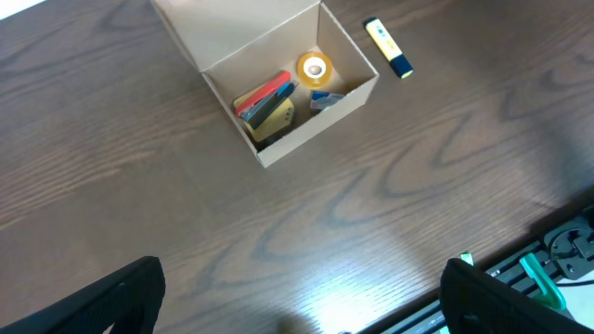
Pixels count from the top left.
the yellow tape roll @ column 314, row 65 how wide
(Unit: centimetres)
About 5.6 cm.
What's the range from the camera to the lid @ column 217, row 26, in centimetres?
About 40.9 cm.
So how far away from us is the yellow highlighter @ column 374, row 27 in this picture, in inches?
About 19.6 in.
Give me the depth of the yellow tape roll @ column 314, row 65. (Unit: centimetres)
About 48.9 cm.
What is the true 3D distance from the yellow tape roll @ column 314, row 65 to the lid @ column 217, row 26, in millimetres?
About 160 mm.
